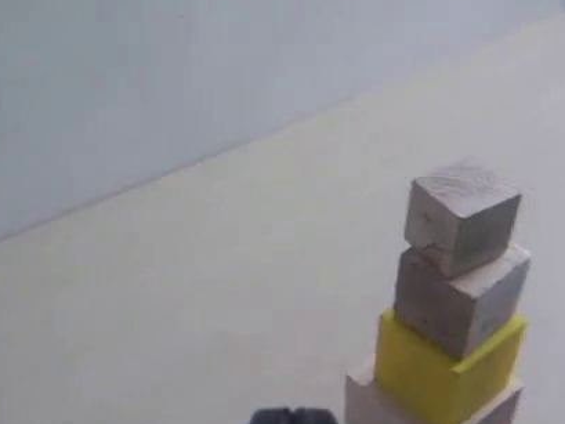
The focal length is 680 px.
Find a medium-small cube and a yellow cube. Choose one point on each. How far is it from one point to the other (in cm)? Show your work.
Medium-small cube: at (462, 206), depth ≈ 32.3 cm
Yellow cube: at (442, 388), depth ≈ 38.0 cm
Offset in the image plane ≈ 9.6 cm
Depth offset = 38.0 - 32.3 = 5.7 cm
Distance = √(offset in the image plane² + depth offset²) = √(9.6² + 5.7²) = 11.2 cm
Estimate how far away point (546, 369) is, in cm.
53.6
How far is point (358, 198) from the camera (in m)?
0.717
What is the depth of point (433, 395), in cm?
39.1
